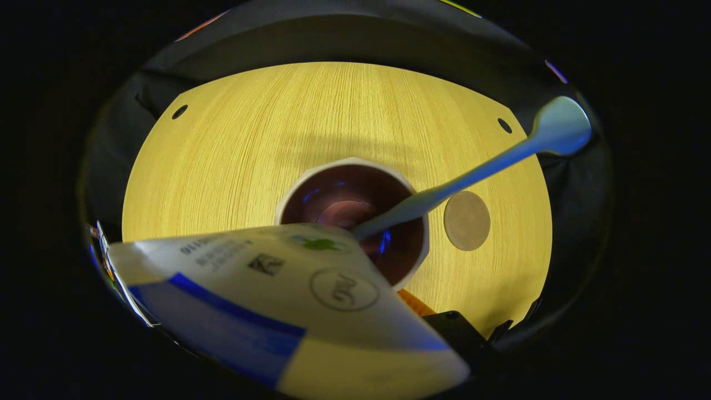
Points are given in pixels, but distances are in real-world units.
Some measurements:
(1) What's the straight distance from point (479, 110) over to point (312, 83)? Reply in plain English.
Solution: Between point (479, 110) and point (312, 83), the distance is 53.3 cm.
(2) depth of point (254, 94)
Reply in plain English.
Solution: Point (254, 94) has a depth from the camera of 35.3 cm.
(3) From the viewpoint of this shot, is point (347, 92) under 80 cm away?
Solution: Yes.
